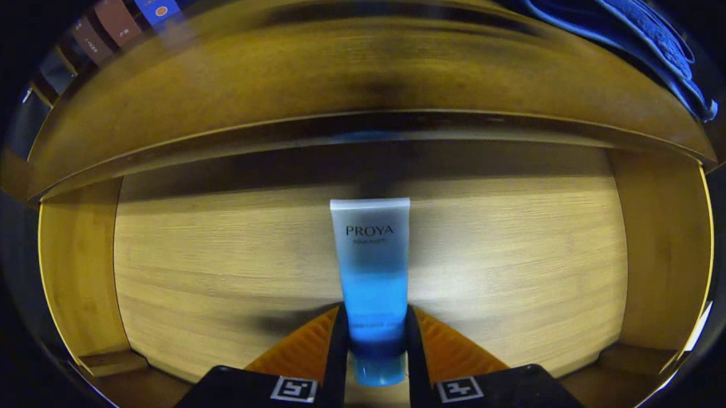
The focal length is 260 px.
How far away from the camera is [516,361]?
0.403ft

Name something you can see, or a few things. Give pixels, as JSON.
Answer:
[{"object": "wooden counter", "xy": [374, 65]}, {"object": "tube", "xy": [370, 264]}, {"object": "open drawer", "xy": [222, 264]}, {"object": "folded blue towel", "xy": [605, 11]}]

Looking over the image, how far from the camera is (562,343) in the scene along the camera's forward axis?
12.1 cm

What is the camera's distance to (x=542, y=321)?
12.5 cm

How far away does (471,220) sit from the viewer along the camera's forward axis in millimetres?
136

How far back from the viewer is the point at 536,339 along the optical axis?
124 mm

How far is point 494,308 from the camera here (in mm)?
130

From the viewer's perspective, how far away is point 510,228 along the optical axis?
13.4cm

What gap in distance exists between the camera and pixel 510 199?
0.445 feet
